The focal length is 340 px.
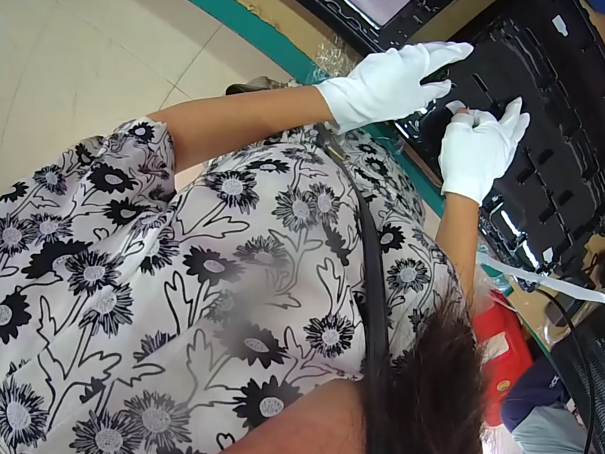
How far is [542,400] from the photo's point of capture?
97.6cm

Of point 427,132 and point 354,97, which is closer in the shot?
point 354,97

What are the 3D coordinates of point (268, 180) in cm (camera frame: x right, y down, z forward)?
(-1.7, -2.3, 16.7)

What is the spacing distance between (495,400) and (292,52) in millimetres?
1486

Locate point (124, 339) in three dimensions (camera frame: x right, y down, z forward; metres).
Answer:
(-0.061, 0.037, 0.099)

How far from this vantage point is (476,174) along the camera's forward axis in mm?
310

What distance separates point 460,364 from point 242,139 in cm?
27.0

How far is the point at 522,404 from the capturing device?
102.8 centimetres

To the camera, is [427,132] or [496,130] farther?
[427,132]

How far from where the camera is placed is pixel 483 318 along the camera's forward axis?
1496 mm

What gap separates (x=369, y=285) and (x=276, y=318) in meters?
0.067

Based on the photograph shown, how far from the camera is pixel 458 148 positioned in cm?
31.1

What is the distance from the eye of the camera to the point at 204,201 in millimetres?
145

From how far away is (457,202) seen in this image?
0.325 metres

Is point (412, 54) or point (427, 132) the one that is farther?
point (427, 132)

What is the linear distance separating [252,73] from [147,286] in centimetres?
123.1

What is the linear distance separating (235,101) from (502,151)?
0.279 metres

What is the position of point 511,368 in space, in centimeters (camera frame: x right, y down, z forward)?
(99.2, 64.8, 125.3)

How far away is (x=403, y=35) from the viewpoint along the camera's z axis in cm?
30.9

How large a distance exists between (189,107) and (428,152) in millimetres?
280

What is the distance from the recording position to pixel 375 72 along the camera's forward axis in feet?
0.971
